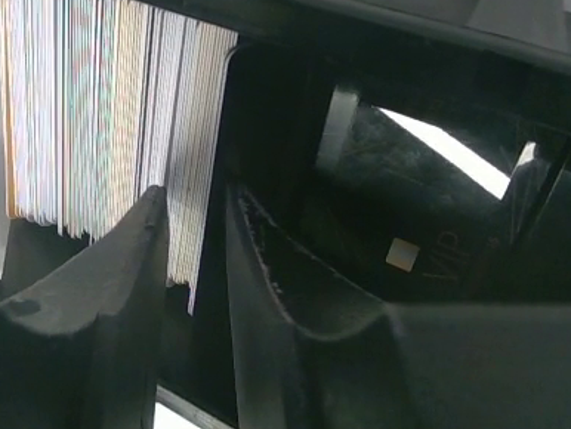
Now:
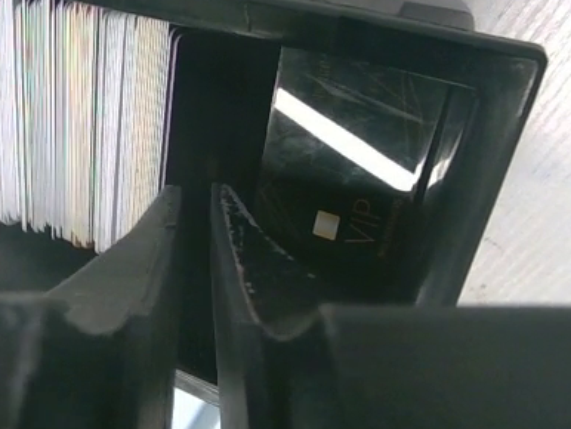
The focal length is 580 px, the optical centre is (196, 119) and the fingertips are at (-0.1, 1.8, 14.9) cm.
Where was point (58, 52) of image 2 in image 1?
[104, 48]
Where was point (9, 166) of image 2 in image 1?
[45, 165]
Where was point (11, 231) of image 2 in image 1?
[45, 233]
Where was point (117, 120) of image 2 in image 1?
[169, 130]
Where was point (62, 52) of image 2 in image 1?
[109, 49]
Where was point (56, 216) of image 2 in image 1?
[95, 225]
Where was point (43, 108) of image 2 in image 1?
[84, 108]
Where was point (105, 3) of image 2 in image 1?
[158, 2]
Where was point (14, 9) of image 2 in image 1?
out of view
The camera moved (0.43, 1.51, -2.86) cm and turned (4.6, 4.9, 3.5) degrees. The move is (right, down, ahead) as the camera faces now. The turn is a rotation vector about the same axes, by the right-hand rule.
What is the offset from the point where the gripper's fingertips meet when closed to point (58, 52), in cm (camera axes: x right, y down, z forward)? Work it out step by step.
Same point in image 1: (104, 48)
Lens distortion: small
With the camera's turn undone = (104, 48) rotated by (-4.6, -4.9, -3.5) degrees = (50, 101)
Disparity in y = 101 - 52 = 49 px
Pixels from centre = 101 - 119 = -18 px
Depth = (focal length · move down - pixels from centre · move ahead) / disparity = (580 · 1.51 - (-18) · (-2.86)) / 49 = (875.8 - 51.48) / 49 = 824.32 / 49 = 16.8 cm
Right of the camera = (x - centre x) · depth / focal length = (58 - 196) · 16.8 / 580 = -4.0 cm
Down from the camera = (y - centre y) · depth / focal length = (52 - 119) · 16.8 / 580 = -1.9 cm
Offset = (right, down, depth) - fingertips = (-4.0, -1.9, 16.8) - (-0.1, 1.8, 14.9) = (-3.9, -3.7, 1.9) cm
Would the fingertips close on that exact spot? no
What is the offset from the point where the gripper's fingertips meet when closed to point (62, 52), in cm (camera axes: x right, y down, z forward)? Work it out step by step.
Same point in image 1: (109, 49)
Lens distortion: small
With the camera's turn undone = (109, 49) rotated by (-4.6, -4.9, -3.5) degrees = (55, 102)
Disparity in y = 102 - 52 = 50 px
Pixels from centre = 102 - 119 = -17 px
Depth = (focal length · move down - pixels from centre · move ahead) / disparity = (580 · 1.51 - (-17) · (-2.86)) / 50 = (875.8 - 48.62) / 50 = 827.18 / 50 = 16.5 cm
Right of the camera = (x - centre x) · depth / focal length = (62 - 196) · 16.5 / 580 = -3.8 cm
Down from the camera = (y - centre y) · depth / focal length = (52 - 119) · 16.5 / 580 = -1.9 cm
Offset = (right, down, depth) - fingertips = (-3.8, -1.9, 16.5) - (-0.1, 1.8, 14.9) = (-3.7, -3.7, 1.6) cm
Would the fingertips close on that exact spot? no
